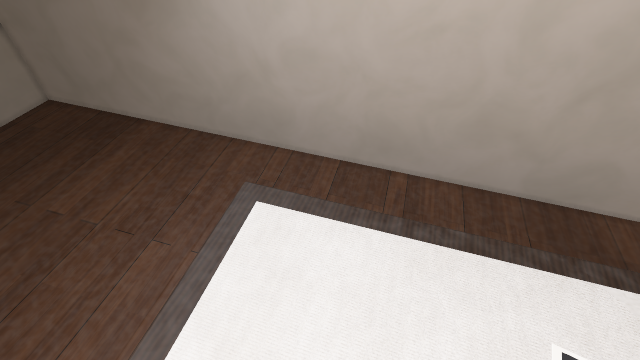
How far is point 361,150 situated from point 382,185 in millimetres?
279

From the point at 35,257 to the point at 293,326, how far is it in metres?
1.708

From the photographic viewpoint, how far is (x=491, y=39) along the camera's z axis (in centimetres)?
152.3

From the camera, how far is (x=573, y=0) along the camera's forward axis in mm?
1342

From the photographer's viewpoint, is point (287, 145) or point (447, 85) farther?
point (287, 145)

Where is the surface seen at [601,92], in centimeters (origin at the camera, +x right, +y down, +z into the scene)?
(135.9, -42.3, 154.4)

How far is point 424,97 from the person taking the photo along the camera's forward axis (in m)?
1.808

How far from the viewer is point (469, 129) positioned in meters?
1.863

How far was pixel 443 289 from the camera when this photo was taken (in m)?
0.809

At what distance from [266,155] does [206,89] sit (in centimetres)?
60.7

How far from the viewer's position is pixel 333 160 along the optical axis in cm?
229.0

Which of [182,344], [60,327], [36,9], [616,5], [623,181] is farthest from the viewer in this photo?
[36,9]

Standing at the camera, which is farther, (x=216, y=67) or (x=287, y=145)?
(x=287, y=145)

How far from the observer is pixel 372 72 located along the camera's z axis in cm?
179.5

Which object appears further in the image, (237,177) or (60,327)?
(237,177)

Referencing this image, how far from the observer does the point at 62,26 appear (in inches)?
86.08

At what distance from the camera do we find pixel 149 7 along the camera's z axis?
6.262 ft

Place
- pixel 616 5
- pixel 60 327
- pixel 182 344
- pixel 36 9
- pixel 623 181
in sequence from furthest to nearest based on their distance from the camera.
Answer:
pixel 36 9 → pixel 623 181 → pixel 60 327 → pixel 616 5 → pixel 182 344

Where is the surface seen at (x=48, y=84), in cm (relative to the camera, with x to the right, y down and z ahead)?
(-223.3, -78.6, 263.0)

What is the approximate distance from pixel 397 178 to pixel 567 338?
1492mm

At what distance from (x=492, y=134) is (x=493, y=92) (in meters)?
0.267

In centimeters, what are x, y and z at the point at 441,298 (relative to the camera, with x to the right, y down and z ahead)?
(30.1, 29.3, 79.2)

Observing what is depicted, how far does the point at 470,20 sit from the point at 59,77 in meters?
2.961
